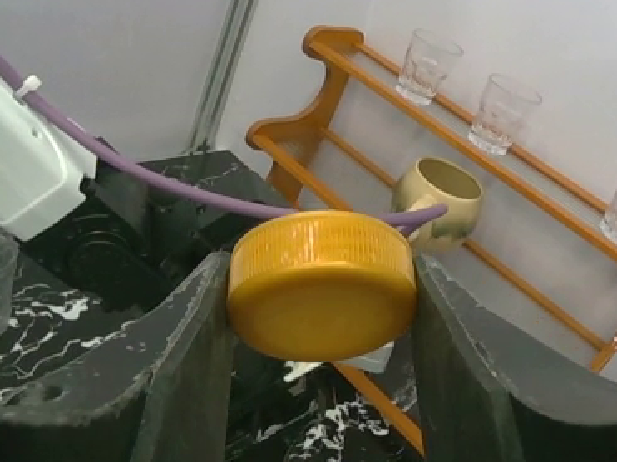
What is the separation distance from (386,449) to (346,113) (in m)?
0.450

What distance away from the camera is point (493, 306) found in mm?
816

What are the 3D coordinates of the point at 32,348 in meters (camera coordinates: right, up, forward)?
(-0.271, -0.114, 0.659)

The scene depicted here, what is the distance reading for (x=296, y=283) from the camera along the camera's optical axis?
120 mm

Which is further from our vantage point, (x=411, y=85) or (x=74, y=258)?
(x=411, y=85)

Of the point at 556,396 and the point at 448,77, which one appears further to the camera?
the point at 448,77

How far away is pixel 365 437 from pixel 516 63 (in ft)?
1.494

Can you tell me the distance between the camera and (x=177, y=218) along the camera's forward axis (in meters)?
0.419

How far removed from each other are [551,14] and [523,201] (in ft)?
0.715

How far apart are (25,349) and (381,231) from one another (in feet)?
2.015

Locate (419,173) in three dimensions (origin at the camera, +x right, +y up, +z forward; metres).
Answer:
(0.124, 0.064, 0.718)

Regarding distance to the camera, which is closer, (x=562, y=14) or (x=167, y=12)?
(x=562, y=14)

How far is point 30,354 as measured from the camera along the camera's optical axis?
25.70 inches

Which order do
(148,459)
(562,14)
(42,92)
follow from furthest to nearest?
(42,92), (562,14), (148,459)

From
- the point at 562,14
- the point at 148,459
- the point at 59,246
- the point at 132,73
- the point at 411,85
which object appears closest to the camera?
the point at 148,459

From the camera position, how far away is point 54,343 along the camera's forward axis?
0.674m

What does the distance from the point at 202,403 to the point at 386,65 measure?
79.4cm

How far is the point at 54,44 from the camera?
842 millimetres

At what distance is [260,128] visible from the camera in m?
0.837

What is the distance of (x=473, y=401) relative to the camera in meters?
0.071

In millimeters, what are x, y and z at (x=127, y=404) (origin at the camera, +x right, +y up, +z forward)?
(-19, -18, 70)

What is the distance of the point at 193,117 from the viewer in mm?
1098

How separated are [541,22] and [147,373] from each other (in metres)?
0.732
